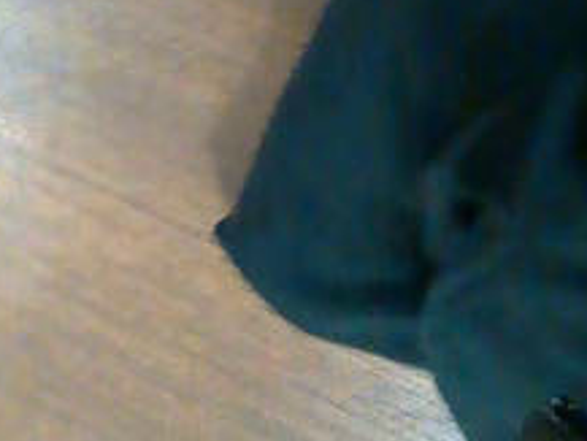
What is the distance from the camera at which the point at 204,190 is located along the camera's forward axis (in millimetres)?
192

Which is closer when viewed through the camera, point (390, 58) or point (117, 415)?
point (390, 58)

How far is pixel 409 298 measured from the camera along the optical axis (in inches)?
7.32

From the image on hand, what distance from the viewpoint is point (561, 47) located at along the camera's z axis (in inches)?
6.37

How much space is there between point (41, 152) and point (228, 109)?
0.154ft

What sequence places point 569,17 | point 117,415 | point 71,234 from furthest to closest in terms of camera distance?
point 117,415 > point 71,234 > point 569,17

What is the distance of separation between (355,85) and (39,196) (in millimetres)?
80

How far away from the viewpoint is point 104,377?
0.22 m

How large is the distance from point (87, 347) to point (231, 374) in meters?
0.04

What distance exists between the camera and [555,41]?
161 mm

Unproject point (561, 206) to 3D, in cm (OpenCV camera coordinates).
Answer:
(4.9, -0.3, 16.8)

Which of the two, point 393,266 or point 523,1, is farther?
point 393,266

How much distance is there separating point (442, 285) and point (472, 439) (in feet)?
0.12

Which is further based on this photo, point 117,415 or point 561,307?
point 117,415

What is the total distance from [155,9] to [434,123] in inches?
2.36

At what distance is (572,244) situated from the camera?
170 millimetres

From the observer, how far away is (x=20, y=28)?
182mm

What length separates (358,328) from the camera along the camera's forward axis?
0.636ft

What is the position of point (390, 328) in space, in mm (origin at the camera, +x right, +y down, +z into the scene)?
(20, 22, 191)

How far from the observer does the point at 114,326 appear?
0.702ft

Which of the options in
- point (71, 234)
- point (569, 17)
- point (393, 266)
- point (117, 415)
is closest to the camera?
point (569, 17)

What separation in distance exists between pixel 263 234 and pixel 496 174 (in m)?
0.05

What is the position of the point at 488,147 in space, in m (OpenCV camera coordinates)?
(0.036, -0.014, 0.170)
